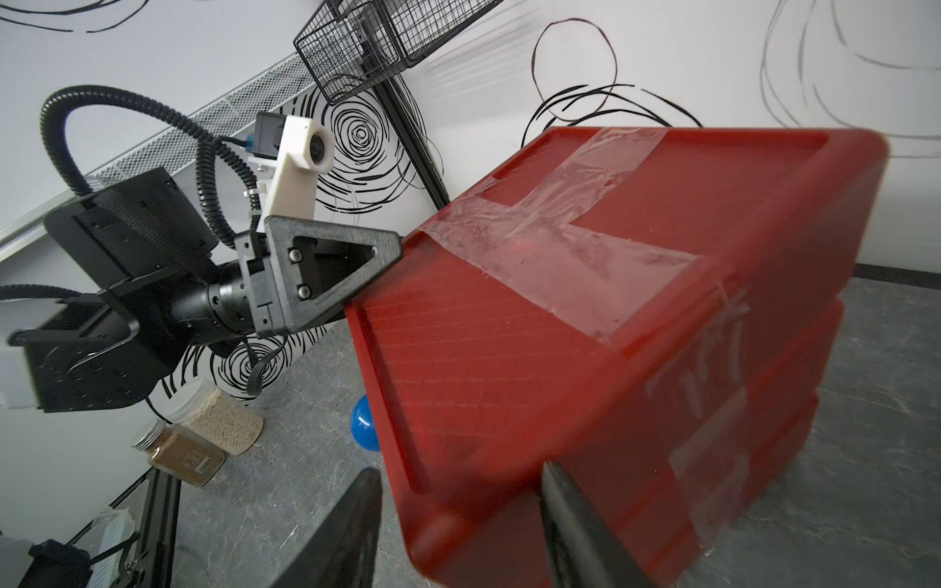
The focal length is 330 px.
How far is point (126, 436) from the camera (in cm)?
59.7
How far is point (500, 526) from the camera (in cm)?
9.4
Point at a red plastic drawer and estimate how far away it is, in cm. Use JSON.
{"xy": [583, 319], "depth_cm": 12.5}
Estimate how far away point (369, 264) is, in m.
0.197
